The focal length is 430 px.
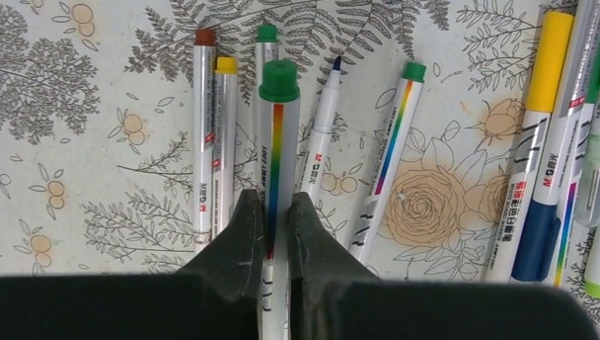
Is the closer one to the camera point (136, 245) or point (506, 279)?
point (506, 279)

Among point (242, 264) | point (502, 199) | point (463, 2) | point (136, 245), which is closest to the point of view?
point (242, 264)

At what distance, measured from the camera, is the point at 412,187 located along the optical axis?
0.699 feet

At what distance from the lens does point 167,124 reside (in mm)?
215

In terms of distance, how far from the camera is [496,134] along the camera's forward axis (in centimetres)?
20.3

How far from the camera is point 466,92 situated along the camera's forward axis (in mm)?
199

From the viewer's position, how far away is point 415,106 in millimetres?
196

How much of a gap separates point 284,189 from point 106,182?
14.5cm

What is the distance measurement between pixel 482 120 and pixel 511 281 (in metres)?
0.079

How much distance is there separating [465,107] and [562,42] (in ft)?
0.150

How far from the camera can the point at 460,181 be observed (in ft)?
0.690

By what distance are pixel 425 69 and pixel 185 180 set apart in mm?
132

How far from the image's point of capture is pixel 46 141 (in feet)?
0.734

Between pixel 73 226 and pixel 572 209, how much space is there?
10.02 inches

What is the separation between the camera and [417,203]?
8.46 inches

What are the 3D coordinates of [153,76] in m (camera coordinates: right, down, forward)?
(-0.074, -0.047, 0.210)

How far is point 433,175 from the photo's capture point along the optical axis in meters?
0.211

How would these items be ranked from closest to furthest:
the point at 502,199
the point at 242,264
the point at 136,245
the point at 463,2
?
1. the point at 242,264
2. the point at 463,2
3. the point at 502,199
4. the point at 136,245

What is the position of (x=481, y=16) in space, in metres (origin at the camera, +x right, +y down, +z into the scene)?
(0.081, -0.069, 0.190)

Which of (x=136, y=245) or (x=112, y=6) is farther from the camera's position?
(x=136, y=245)

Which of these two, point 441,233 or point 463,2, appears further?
point 441,233

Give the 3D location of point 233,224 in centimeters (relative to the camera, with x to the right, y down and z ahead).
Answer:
(-1.7, 1.4, 10.9)

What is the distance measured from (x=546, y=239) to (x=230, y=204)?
0.492ft
